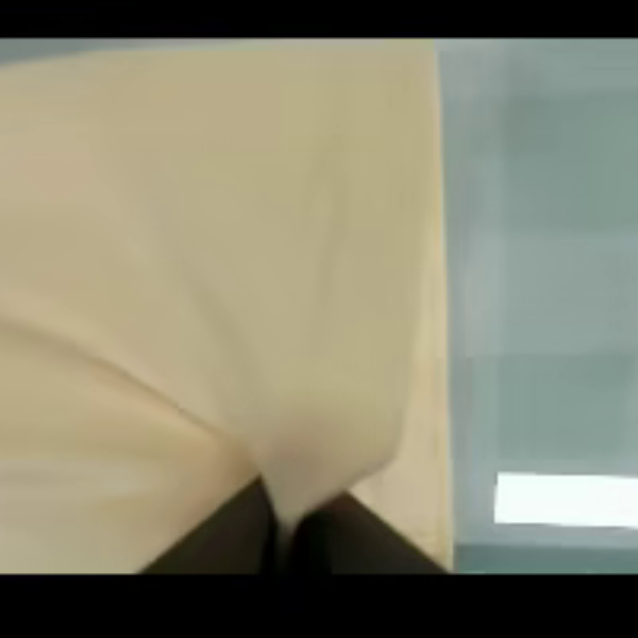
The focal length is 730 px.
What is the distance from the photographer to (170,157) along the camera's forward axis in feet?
0.773

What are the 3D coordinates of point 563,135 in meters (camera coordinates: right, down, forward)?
(0.074, -0.056, 0.229)

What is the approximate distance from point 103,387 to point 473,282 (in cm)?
12.9

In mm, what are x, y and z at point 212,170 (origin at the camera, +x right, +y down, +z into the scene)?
(-34, -48, 236)

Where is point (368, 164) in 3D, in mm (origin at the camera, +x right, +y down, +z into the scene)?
(15, -49, 234)

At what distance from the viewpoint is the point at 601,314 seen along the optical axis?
0.251 m

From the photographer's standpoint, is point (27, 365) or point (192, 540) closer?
point (192, 540)

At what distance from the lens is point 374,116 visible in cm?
22.9

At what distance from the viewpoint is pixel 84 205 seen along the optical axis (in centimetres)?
23.5

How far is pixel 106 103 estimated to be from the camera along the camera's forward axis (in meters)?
0.235

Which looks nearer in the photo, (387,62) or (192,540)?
(192,540)

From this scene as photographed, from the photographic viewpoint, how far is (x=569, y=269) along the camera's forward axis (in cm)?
24.5

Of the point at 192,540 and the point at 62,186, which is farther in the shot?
the point at 62,186

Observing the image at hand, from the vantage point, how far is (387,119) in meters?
0.229

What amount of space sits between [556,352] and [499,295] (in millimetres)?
30

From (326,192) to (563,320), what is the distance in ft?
0.300

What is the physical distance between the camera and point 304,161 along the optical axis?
0.235 metres

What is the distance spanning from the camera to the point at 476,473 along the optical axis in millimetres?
281

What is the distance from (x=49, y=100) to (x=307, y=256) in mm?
97

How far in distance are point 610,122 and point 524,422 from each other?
0.107m

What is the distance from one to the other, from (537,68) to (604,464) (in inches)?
5.71
